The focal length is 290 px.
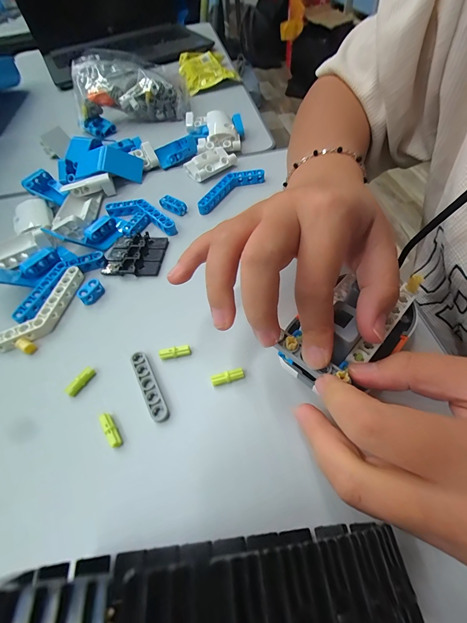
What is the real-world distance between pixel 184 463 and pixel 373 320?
0.400 feet

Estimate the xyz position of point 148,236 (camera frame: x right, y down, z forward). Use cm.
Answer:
(-7.6, -6.7, 25.9)

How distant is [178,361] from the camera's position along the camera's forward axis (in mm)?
191

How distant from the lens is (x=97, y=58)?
38.1cm

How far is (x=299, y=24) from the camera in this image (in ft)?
5.568

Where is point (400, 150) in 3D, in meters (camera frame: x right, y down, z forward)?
(0.162, -0.156, 0.279)

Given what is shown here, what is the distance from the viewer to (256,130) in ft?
1.207

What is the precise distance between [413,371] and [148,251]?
0.210 m

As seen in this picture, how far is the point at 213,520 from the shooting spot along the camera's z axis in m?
0.138

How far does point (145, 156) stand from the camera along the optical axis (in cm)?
32.5

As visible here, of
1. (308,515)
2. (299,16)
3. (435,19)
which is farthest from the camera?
(299,16)

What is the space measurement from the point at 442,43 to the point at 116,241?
0.948 feet

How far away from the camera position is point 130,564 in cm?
12.9

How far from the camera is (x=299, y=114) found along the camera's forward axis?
0.301m

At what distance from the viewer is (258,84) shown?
184.1 centimetres

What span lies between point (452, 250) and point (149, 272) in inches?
9.31

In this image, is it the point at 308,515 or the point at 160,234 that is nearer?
the point at 308,515

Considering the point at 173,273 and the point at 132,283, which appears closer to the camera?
the point at 173,273

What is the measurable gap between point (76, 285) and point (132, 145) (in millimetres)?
217

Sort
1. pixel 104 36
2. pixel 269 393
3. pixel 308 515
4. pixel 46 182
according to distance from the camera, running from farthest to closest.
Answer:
pixel 104 36
pixel 46 182
pixel 269 393
pixel 308 515

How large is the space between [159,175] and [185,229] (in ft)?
0.332

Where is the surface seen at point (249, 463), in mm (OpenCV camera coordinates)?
(8, 81, 153)

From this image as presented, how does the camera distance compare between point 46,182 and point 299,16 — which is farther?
point 299,16
